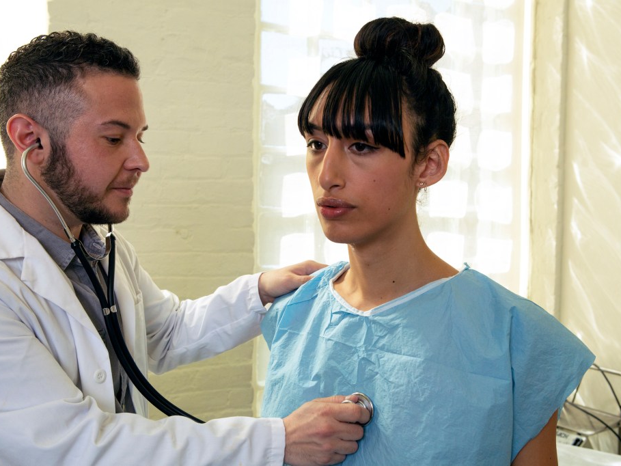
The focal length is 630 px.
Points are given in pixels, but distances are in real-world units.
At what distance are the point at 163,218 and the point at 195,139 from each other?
0.95ft

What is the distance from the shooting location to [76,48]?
1.28m

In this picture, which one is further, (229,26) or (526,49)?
(526,49)

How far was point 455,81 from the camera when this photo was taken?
2710 millimetres

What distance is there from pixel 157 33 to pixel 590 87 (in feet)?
5.57

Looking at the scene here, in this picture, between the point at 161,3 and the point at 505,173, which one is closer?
the point at 161,3

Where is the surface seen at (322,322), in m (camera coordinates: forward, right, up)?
(1.21, 0.02, -0.17)

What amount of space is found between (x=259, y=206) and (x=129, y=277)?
89cm

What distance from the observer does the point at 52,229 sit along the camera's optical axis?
4.42 ft

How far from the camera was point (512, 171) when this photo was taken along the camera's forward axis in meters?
2.85

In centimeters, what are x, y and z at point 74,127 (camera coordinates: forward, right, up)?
(126, -47, 21)

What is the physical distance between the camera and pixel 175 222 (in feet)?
6.99

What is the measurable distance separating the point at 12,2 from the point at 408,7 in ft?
4.92

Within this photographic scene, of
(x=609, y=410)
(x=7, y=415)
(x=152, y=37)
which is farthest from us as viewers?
(x=609, y=410)

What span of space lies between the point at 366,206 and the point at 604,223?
5.66ft

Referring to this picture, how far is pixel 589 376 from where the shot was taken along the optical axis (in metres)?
2.54

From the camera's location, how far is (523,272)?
2.89 metres

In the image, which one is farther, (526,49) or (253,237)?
(526,49)

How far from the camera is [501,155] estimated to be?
283cm

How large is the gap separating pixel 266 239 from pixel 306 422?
140cm

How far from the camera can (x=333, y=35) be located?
243 centimetres

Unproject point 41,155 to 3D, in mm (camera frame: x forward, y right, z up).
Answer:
(1278, -546, 157)

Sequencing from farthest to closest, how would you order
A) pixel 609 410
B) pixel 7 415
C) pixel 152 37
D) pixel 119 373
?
1. pixel 609 410
2. pixel 152 37
3. pixel 119 373
4. pixel 7 415
